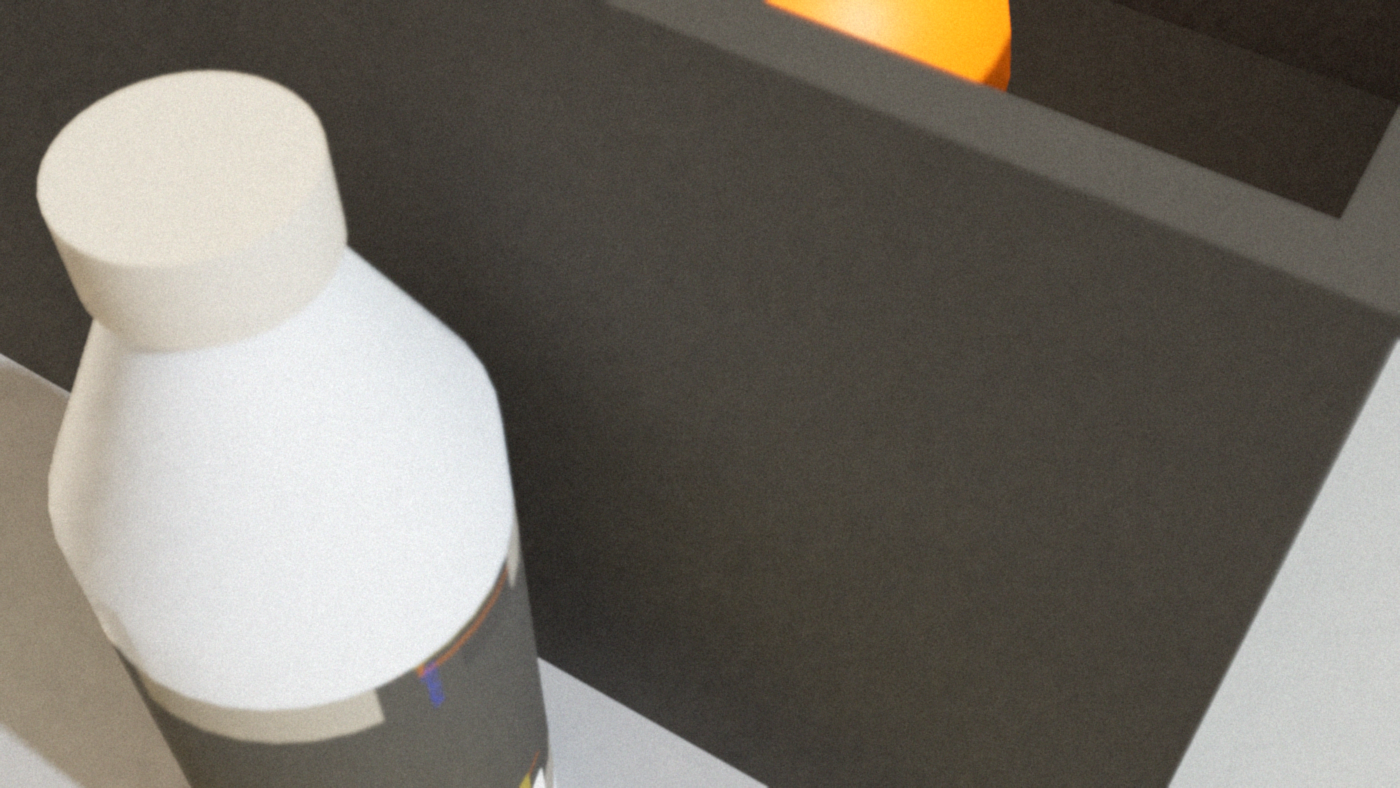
Between the bottle at column 280, row 463 and pixel column 633, row 440, the one that comes first in depth is the bottle at column 280, row 463.
In this image, the depth of pixel column 1195, row 670 is roughly 209 mm.
Looking at pixel column 350, row 654 and pixel column 585, row 688, the one further back is pixel column 585, row 688.
Of pixel column 581, row 208 and pixel column 1131, row 298, the one with the larger depth is pixel column 581, row 208.
The 3D distance between pixel column 581, row 208 and the bottle at column 280, row 463 comes to 53 mm.
A string stretched from pixel column 1195, row 670 to pixel column 289, row 273 would measure 123 mm.
The camera's distance to pixel column 289, row 273 comes out to 172 mm.
